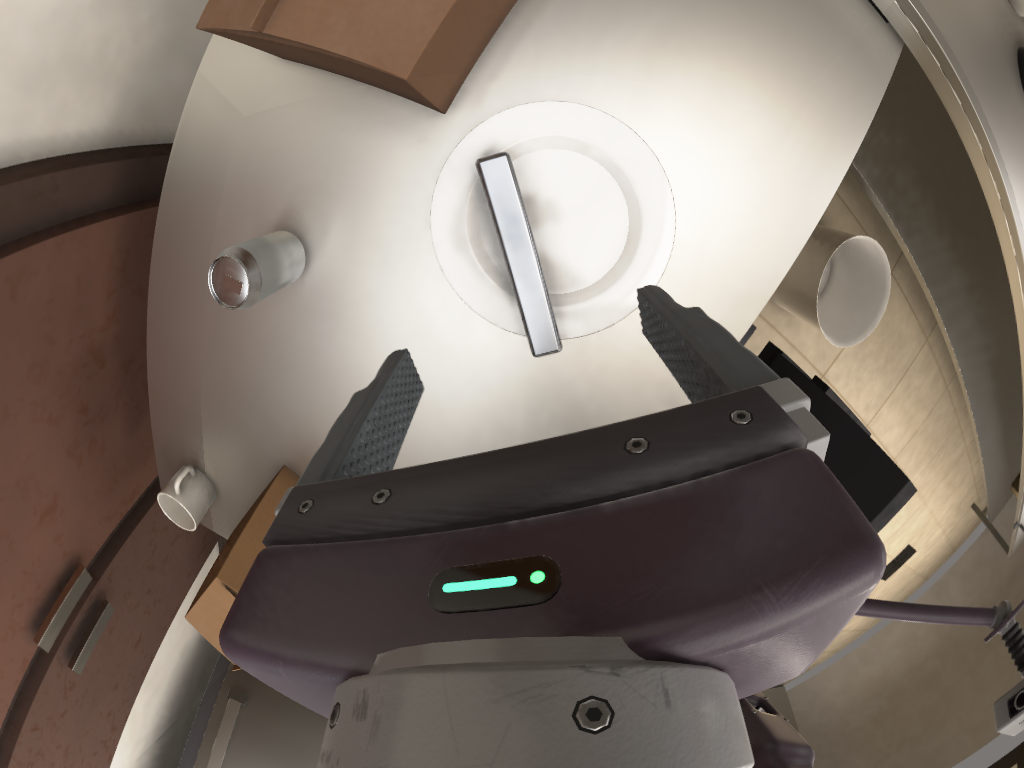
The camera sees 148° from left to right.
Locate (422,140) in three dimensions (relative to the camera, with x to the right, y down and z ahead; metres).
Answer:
(-0.093, -0.253, 0.350)

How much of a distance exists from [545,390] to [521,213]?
0.221 meters

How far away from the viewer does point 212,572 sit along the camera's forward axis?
1.550ft

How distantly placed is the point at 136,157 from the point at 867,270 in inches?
79.74

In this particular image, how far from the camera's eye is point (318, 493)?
0.081 meters

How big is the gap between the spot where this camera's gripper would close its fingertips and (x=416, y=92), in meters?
0.230

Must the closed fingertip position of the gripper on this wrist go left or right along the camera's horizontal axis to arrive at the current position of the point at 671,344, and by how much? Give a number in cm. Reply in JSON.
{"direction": "right", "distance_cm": 5.1}

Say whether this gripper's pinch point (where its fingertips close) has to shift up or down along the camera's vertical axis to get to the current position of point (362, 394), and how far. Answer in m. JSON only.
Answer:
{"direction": "down", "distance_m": 0.025}

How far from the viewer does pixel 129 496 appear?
0.692 m

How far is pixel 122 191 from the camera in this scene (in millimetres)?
407

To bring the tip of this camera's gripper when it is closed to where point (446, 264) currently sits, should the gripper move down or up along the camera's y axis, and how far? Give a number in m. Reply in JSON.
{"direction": "up", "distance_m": 0.106}

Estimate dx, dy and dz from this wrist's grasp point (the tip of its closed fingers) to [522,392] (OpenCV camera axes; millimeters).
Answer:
(7, 31, 310)

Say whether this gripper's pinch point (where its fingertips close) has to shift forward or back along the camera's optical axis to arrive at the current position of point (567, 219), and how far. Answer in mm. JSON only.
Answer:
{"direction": "forward", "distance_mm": 203}

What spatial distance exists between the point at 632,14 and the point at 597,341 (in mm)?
386

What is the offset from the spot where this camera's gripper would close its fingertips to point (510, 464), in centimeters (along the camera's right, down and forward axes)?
(-0.6, 3.6, -11.1)

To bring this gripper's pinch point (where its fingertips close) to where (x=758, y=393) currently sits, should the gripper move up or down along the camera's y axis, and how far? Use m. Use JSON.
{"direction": "down", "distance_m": 0.023}

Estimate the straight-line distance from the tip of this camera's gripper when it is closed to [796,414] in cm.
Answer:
12.8

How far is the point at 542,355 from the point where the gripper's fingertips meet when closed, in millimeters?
247

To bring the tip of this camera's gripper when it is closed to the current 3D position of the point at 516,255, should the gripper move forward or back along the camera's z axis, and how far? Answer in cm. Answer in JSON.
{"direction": "forward", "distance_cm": 19.4}

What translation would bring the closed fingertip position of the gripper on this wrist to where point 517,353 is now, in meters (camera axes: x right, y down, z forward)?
(0.000, -0.016, 0.284)
